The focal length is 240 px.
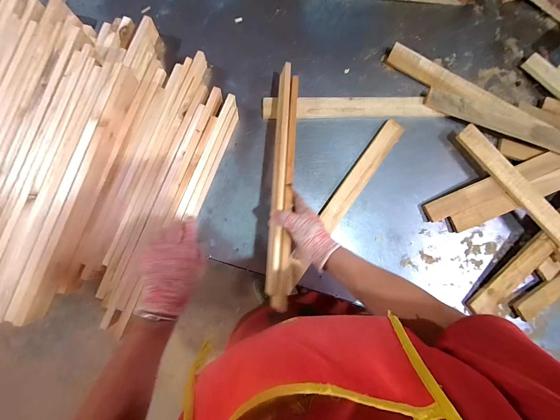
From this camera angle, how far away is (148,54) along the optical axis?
540 millimetres

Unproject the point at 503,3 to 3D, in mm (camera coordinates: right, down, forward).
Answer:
(698, -643, 756)

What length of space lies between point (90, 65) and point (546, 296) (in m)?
1.22

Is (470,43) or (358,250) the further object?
(470,43)

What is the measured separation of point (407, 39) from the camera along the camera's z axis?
702 mm

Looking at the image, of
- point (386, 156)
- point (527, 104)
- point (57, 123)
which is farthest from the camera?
point (527, 104)

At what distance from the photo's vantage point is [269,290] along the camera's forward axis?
18.59 inches

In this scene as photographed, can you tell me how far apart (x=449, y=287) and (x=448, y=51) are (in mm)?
667

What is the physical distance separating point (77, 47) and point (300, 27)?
508 mm

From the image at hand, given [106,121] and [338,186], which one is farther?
[338,186]

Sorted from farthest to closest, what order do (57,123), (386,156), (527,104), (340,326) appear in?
(527,104) → (386,156) → (57,123) → (340,326)

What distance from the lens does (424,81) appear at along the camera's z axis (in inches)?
26.21

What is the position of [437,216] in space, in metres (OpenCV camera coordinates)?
(0.404, 0.017, 0.622)

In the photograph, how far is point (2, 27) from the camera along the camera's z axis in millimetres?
516

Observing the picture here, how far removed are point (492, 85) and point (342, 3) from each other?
1.641ft

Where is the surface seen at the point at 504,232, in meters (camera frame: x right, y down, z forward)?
(0.618, 0.062, 0.668)

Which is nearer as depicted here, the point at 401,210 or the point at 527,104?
the point at 401,210

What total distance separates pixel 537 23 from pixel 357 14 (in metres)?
0.61

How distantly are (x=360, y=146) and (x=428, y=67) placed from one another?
11.73 inches

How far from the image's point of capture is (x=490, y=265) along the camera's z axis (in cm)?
64.0

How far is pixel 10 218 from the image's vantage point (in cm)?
43.4

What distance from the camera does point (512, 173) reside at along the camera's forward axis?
625mm

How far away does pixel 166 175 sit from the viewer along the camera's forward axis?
515 mm
